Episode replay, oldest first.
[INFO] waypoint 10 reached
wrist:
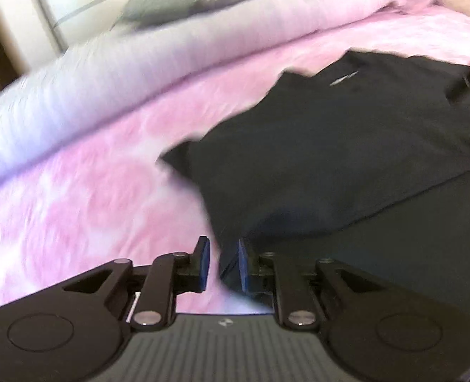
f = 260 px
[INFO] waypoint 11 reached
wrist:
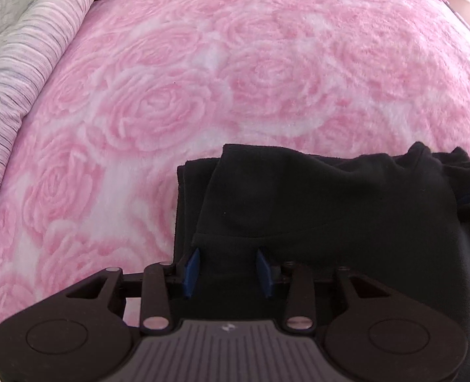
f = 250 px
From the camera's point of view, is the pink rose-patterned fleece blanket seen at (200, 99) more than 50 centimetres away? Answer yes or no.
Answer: no
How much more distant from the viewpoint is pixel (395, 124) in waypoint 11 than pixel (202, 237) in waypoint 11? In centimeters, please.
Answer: Pixel (395, 124) in waypoint 11 is more remote from the camera than pixel (202, 237) in waypoint 11 by 3.6 centimetres.
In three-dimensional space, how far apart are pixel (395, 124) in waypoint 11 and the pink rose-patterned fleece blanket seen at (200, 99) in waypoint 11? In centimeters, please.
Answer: Straight-line distance, pixel (395, 124) in waypoint 11 to the pink rose-patterned fleece blanket seen at (200, 99) in waypoint 11: 18.8 centimetres.
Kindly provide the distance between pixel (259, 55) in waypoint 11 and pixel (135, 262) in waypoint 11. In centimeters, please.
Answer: A straight line from pixel (259, 55) in waypoint 11 to pixel (135, 262) in waypoint 11 would be 23.4 centimetres long.
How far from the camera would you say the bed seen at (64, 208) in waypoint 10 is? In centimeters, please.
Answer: In camera coordinates, the bed seen at (64, 208) in waypoint 10 has a depth of 32.8 centimetres.
